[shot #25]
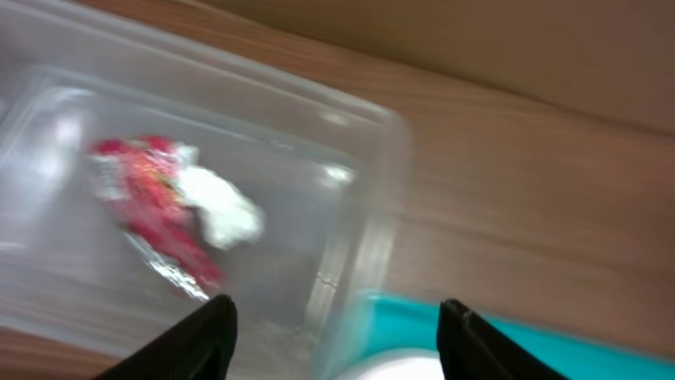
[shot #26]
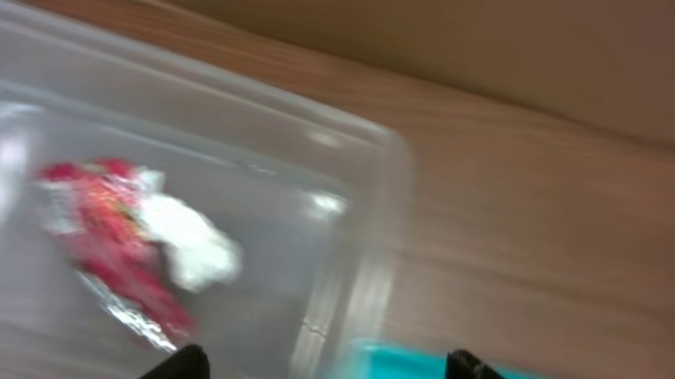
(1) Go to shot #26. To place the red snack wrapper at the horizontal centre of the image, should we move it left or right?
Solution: right
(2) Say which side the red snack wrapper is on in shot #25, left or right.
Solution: left
